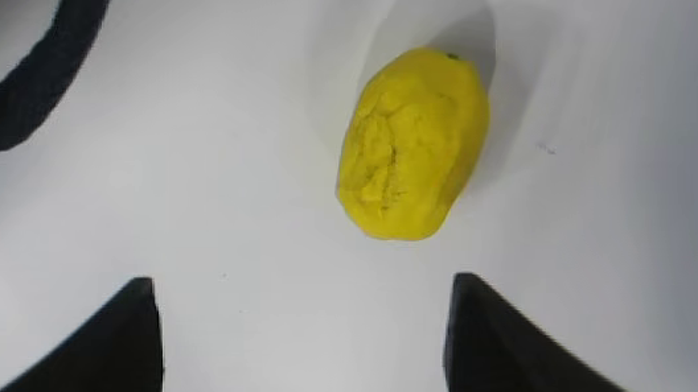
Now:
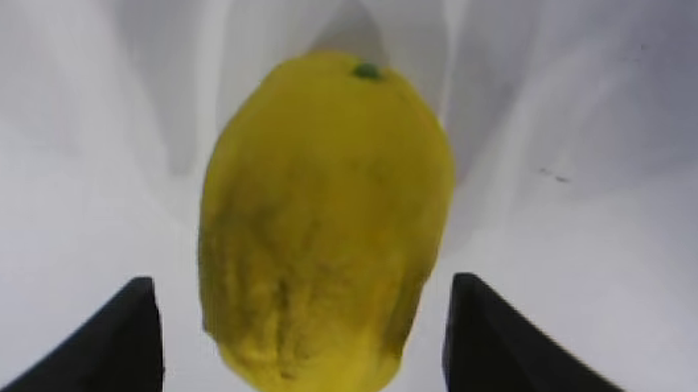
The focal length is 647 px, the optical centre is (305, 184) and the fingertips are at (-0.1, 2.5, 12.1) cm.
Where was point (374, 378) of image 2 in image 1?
[432, 216]
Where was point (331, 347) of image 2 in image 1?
[413, 189]
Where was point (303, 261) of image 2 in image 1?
[410, 137]
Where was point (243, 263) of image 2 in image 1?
[375, 139]
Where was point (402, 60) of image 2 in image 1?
[471, 58]
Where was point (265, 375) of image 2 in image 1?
[370, 209]
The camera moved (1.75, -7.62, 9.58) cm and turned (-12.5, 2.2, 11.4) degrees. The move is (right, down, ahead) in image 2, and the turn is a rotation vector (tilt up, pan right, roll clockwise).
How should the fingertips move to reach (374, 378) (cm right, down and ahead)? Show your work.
Match in image 1: (432, 216)
Lens distortion: small
Corrected for the turn = (432, 216) rotated by (12.5, -2.2, -11.4) degrees = (398, 51)
Shift in y = 51 - 378 = -327 px
Pixels from centre = 51 - 184 = -133 px
Depth = (focal length * move down - pixels from centre * move ahead) / shift = (647 * (-7.62) - (-133) * 9.58) / (-327) = (-4930.14 - (-1274.14)) / (-327) = -3656 / (-327) = 11.2 cm
Right of the camera = (x - centre x) * depth / focal length = (374 - 305) * 11.2 / 647 = 1.2 cm
Down from the camera = (y - centre y) * depth / focal length = (378 - 184) * 11.2 / 647 = 3.4 cm
From the fingertips = (right, down, depth) - fingertips = (1.2, 3.4, 11.2) - (-0.1, 2.5, 12.1) = (1.3, 0.9, -0.9) cm
If I closed now, would that point be between the fingertips? yes
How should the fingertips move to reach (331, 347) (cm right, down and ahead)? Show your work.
Match in image 1: (413, 189)
Lens distortion: small
Corrected for the turn = (413, 189) rotated by (12.5, -2.2, -11.4) degrees = (375, 27)
Shift in y = 27 - 347 = -320 px
Pixels from centre = 27 - 184 = -157 px
Depth = (focal length * move down - pixels from centre * move ahead) / shift = (647 * (-7.62) - (-157) * 9.58) / (-320) = (-4930.14 - (-1504.06)) / (-320) = -3426.08 / (-320) = 10.7 cm
Right of the camera = (x - centre x) * depth / focal length = (331 - 305) * 10.7 / 647 = 0.4 cm
Down from the camera = (y - centre y) * depth / focal length = (347 - 184) * 10.7 / 647 = 2.7 cm
From the fingertips = (right, down, depth) - fingertips = (0.4, 2.7, 10.7) - (-0.1, 2.5, 12.1) = (0.5, 0.2, -1.4) cm
If I closed now, would that point be between the fingertips? yes
